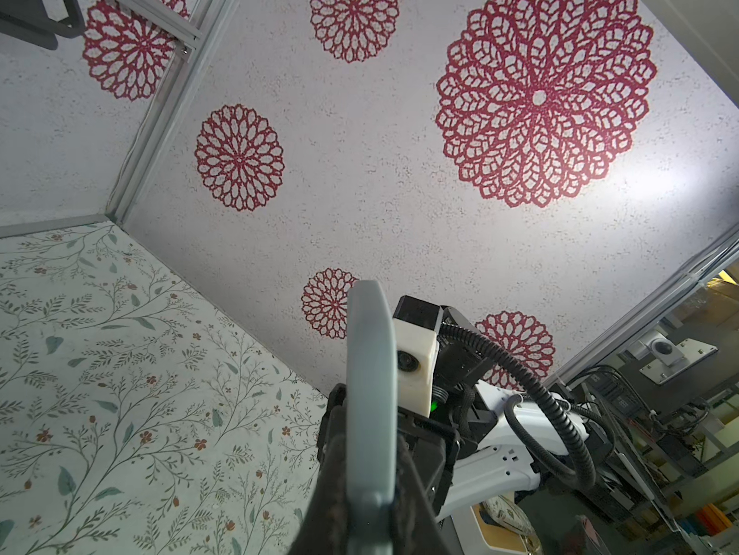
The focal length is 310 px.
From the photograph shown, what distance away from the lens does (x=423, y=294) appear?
2.373 feet

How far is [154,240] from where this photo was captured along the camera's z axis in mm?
769

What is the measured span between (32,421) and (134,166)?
52.7cm

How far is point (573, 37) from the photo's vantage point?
0.553 metres

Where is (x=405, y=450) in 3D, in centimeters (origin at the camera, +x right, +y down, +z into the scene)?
(1.0, 4.5, 8.6)

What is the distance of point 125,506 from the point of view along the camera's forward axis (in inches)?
14.71

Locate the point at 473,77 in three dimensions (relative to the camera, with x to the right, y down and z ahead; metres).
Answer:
(0.197, -0.355, 0.588)

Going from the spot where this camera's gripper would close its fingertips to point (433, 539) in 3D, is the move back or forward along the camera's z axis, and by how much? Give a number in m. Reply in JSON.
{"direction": "back", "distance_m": 0.033}

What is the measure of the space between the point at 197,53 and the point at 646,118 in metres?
0.870

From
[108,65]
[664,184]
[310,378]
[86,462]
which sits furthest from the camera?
[310,378]

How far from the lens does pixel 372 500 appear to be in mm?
80

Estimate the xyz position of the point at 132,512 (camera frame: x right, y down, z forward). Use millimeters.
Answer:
(-285, 266, 374)

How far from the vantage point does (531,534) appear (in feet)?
2.630

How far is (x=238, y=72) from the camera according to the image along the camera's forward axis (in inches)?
25.07

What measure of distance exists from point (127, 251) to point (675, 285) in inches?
44.62

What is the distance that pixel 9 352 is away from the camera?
402 mm

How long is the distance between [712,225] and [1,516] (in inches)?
44.25

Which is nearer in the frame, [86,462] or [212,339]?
[86,462]

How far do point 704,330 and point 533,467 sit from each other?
52.9 cm

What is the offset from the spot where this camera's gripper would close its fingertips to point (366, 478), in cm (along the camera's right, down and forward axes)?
(0.1, -0.2, -1.4)

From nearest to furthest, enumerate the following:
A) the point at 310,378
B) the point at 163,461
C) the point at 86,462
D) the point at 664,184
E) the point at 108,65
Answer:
the point at 86,462, the point at 163,461, the point at 108,65, the point at 664,184, the point at 310,378

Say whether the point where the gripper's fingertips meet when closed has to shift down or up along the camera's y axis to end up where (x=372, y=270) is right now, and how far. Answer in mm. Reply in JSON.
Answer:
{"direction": "up", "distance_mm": 66}

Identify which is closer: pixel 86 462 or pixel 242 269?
pixel 86 462

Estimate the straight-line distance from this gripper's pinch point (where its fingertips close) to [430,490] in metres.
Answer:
0.137

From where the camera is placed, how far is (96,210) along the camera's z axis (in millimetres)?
700

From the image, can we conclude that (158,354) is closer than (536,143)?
Yes

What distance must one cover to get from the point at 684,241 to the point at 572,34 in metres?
0.436
